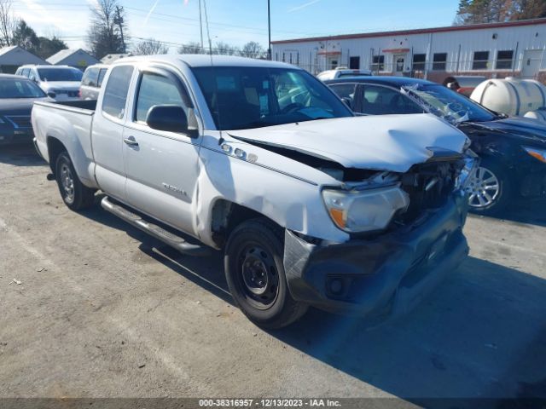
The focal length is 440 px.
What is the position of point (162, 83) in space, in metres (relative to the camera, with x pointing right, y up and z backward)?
(-1.04, 1.14, -4.09)

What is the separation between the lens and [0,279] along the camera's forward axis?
14.0ft

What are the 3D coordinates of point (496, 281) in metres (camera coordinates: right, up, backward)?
(2.16, -0.74, -4.20)

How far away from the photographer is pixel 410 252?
9.11 ft

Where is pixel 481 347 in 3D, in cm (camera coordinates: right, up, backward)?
(153, -105, -320)

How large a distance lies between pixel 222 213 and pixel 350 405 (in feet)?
5.57

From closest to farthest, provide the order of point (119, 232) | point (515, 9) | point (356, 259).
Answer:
point (356, 259)
point (119, 232)
point (515, 9)

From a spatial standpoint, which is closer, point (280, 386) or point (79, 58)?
point (280, 386)

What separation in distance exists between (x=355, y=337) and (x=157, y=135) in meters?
2.43

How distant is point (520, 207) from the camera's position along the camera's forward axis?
6445 millimetres

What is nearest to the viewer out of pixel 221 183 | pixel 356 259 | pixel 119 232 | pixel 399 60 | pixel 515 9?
pixel 356 259

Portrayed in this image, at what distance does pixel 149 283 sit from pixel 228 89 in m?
1.97

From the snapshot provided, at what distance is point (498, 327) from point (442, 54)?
3697cm

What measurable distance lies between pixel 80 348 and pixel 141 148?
6.12 feet

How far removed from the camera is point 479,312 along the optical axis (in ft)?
12.0

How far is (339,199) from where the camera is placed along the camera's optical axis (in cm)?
265

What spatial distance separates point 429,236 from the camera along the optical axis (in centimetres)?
299

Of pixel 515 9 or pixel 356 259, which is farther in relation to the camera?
pixel 515 9

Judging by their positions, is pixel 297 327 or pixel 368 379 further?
pixel 297 327

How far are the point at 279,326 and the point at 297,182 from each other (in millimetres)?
1166

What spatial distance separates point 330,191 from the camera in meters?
2.69

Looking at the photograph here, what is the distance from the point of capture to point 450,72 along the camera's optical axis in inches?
1383

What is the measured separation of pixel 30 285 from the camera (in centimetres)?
414
